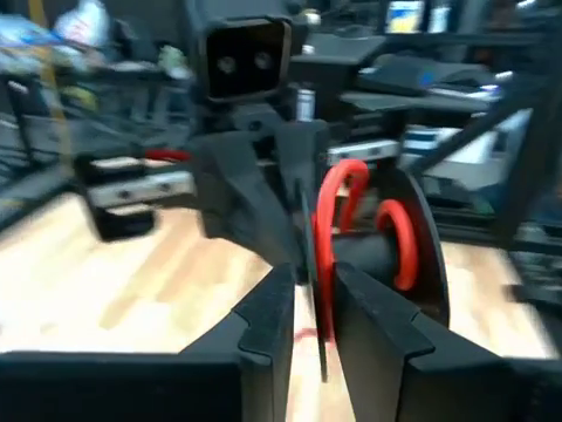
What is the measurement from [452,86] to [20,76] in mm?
2168

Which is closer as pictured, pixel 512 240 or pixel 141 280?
pixel 141 280

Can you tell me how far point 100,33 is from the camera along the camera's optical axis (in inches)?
115.42

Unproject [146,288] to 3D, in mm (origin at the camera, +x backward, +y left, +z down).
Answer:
(-465, 168, 97)

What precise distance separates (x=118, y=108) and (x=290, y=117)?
11.574ft

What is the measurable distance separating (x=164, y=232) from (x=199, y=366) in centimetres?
57.2

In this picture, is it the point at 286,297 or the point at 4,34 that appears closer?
the point at 286,297

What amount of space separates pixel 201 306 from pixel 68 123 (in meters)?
3.419

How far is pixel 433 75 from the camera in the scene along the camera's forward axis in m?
0.999

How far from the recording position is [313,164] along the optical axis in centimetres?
18.0

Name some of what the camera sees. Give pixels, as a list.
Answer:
- cord (323, 251)

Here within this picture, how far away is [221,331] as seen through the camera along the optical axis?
65 mm

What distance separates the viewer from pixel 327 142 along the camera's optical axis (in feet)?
0.620

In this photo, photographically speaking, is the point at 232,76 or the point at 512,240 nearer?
the point at 232,76

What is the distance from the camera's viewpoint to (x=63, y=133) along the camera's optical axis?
319.8cm

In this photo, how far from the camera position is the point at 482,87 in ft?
3.071

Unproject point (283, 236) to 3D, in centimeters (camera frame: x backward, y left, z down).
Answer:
(-15.3, -0.1, 1.0)

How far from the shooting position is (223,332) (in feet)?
0.212
